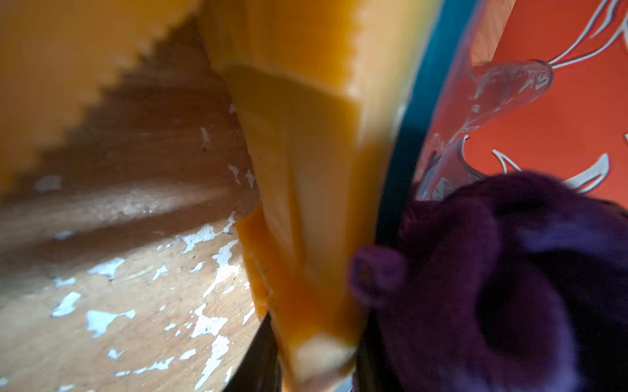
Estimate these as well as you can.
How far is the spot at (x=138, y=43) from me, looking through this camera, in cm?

6.6 cm, roughly.

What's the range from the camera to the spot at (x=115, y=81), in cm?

The spot at (x=115, y=81) sits about 6.5 cm away.

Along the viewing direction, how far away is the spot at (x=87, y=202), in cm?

7.1 cm from the camera.

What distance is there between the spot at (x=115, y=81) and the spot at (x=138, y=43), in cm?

Estimated: 1.3 cm.

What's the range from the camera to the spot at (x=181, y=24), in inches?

The spot at (x=181, y=24) sits about 2.8 in away.

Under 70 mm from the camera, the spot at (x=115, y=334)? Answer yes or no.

No

